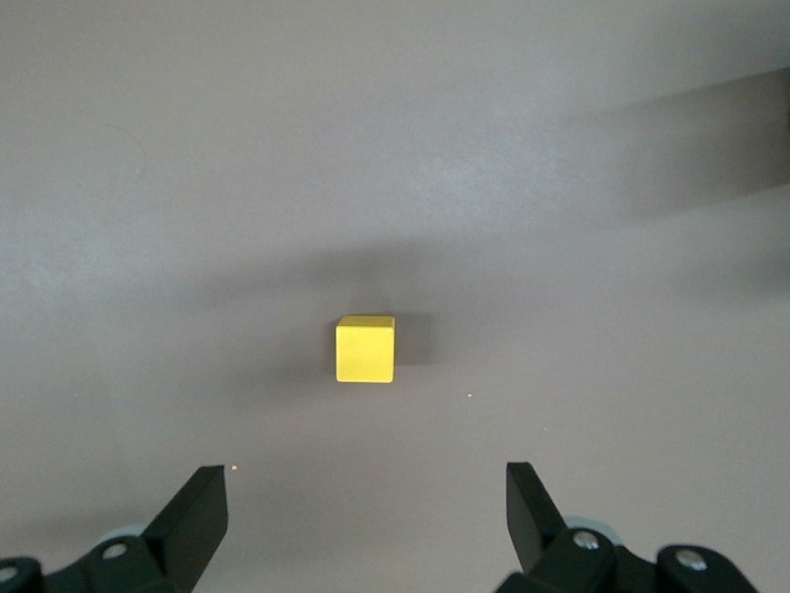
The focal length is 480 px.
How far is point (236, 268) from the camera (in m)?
0.451
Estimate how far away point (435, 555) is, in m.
0.493
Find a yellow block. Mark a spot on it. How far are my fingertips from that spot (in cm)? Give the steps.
Where the fingertips would meet: at (366, 472), depth ≈ 16.4 cm
Yellow block: at (365, 349), depth ≈ 41.0 cm
Ahead = object depth − fingertip depth = 41.0 − 16.4 = 24.6 cm
Right of the fingertips ≈ -1.6 cm
Down from the fingertips ≈ -1.7 cm
Straight-line distance = √(ahead² + right² + down²) = √(24.6² + (-1.6)² + (-1.7)²) = 24.7 cm
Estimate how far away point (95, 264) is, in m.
0.454
